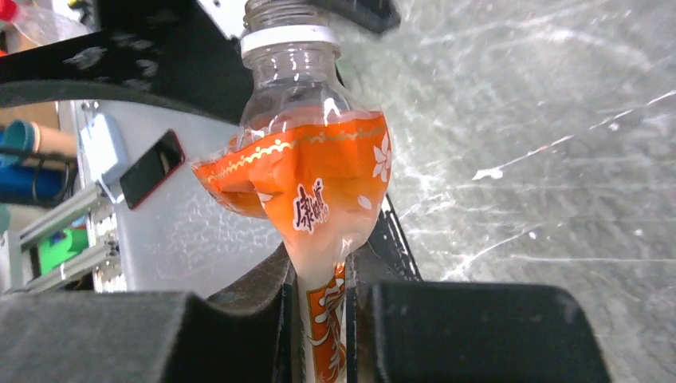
How far is the surface at <520, 345> from me, looking through this camera?
[a] 0.030 m
[b] 0.008 m
[c] 0.016 m
[d] 0.004 m
Answer: a
Tell me how much more distant the surface at <611, 274> is than the surface at <41, 48>.
[a] 0.130 m
[b] 0.050 m
[c] 0.081 m
[d] 0.209 m
Answer: d
How far does the camera sit from the surface at <146, 175>?
[a] 1.265 m
[b] 0.624 m
[c] 2.561 m
[d] 0.308 m
Answer: b
How far is the surface at <611, 274> away from the surface at <146, 175>?
[a] 3.198 m
[b] 1.494 m
[c] 0.698 m
[d] 0.326 m
Answer: c
Find the depth of the surface at <197, 40>.
[a] 0.172 m
[b] 0.294 m
[c] 0.503 m
Answer: a
